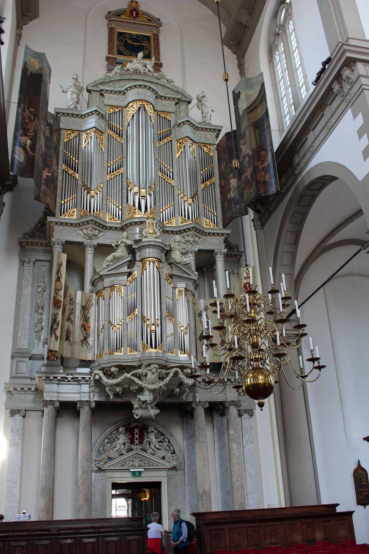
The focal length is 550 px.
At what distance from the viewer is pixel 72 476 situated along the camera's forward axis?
11281 millimetres

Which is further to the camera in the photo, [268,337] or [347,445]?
[347,445]

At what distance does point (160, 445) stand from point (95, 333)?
116 inches

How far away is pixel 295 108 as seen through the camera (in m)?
14.1

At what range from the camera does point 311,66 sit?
1252 centimetres

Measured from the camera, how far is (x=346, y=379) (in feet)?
51.3

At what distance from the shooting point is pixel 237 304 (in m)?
8.66

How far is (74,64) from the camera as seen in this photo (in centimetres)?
1617

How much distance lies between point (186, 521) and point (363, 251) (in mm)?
9273

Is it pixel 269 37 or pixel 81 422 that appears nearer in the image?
pixel 81 422

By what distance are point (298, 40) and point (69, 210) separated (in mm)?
6932

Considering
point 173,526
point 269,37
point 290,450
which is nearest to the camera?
point 173,526

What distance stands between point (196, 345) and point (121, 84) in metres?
7.51

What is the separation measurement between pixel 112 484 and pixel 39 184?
6.73 meters

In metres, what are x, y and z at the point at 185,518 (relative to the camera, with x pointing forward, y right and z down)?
(11.59, 0.03, 5.09)

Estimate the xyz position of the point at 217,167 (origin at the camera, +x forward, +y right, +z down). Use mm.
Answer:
(14539, 883, -2894)

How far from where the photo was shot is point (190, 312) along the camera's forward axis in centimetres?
1188

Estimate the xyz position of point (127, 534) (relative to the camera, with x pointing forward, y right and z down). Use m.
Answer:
(8.48, -0.89, 3.97)

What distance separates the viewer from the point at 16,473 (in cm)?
1098

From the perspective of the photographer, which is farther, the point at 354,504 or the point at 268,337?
the point at 354,504

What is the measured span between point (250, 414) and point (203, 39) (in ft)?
40.1

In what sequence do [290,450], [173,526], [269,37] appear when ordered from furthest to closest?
[269,37] → [290,450] → [173,526]

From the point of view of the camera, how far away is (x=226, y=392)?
39.3 ft
